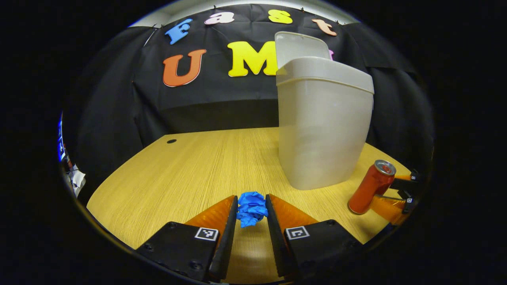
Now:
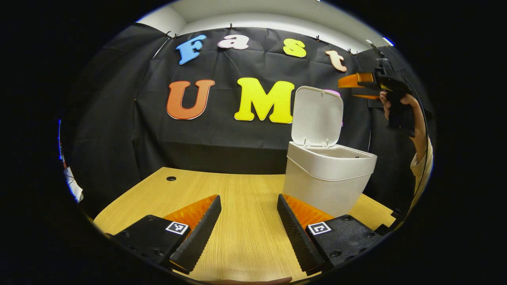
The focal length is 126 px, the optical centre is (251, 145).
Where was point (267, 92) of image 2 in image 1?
[257, 51]
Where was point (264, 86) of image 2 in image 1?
[254, 47]
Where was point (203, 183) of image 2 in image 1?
[203, 139]
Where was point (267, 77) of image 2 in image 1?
[256, 39]
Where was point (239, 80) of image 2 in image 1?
[229, 45]
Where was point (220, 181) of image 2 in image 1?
[220, 136]
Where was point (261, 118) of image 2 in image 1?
[255, 72]
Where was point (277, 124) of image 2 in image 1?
[272, 77]
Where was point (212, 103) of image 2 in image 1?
[206, 67]
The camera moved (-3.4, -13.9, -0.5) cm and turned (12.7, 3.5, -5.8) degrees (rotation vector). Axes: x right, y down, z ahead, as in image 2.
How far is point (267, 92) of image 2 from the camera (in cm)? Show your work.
Same point in image 1: (257, 51)
Lens distortion: too large to triangulate
Depth by eye ≈ 69.5 cm
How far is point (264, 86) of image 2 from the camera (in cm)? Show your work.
Same point in image 1: (254, 47)
Lens distortion: too large to triangulate
Depth by eye ≈ 68.7 cm
